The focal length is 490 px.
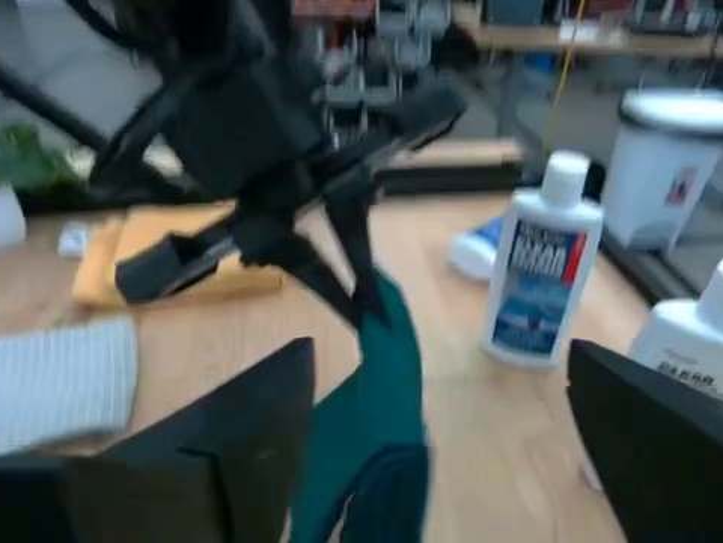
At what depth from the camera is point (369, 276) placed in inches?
9.44

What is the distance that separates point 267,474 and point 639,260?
540 millimetres

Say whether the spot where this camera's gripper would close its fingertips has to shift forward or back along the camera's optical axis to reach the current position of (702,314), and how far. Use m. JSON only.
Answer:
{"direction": "forward", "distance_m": 0.124}

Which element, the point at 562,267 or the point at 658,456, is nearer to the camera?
the point at 658,456

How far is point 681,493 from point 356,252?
0.598ft

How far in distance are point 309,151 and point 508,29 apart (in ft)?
7.221

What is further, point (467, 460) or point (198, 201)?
point (198, 201)

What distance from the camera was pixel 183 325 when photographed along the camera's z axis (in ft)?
1.491

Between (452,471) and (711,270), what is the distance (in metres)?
2.209

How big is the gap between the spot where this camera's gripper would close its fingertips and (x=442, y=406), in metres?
0.289

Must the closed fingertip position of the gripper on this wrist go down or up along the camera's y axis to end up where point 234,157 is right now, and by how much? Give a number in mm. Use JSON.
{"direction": "up", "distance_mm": 67}

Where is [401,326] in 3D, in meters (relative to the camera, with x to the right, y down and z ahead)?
(0.021, 0.028, 0.248)

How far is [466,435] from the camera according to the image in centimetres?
35.8

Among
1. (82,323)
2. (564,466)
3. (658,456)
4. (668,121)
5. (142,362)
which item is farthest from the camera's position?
(668,121)

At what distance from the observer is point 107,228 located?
533 mm

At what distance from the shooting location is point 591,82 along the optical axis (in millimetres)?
3980

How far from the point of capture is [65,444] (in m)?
0.352

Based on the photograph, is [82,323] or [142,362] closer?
[142,362]

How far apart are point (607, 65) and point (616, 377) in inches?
191.36

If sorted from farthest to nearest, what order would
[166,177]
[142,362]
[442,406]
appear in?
[166,177], [142,362], [442,406]

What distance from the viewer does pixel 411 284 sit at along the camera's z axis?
507 millimetres

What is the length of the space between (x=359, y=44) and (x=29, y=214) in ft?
6.232

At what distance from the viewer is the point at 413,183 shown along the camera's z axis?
66.0 centimetres

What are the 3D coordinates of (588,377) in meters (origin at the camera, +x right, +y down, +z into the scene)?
(0.044, 0.020, 0.091)

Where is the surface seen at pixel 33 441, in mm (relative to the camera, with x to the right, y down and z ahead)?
(-218, 113, 337)

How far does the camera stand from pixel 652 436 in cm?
7.2

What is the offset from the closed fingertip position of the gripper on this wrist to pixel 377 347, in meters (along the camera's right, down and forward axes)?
(-0.010, 0.016, 0.121)
